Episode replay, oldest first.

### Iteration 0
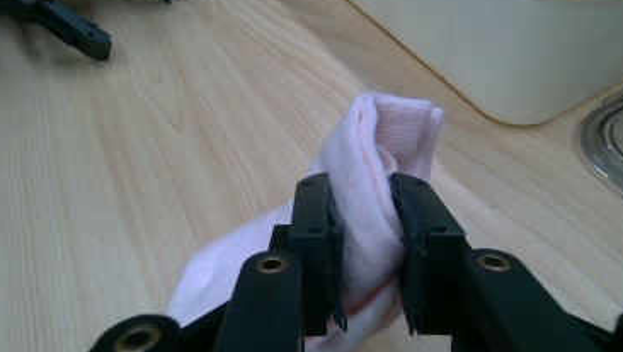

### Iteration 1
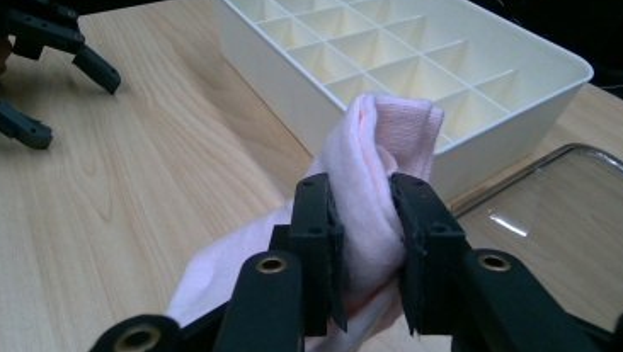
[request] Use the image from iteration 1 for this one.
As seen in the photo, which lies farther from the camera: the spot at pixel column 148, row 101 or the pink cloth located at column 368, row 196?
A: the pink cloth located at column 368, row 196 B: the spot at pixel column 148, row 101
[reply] B
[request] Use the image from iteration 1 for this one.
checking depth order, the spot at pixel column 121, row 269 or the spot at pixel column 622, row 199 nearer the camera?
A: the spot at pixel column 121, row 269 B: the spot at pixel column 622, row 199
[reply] A
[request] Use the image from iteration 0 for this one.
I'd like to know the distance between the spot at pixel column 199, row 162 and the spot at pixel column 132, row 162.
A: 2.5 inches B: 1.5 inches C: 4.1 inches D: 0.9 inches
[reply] B
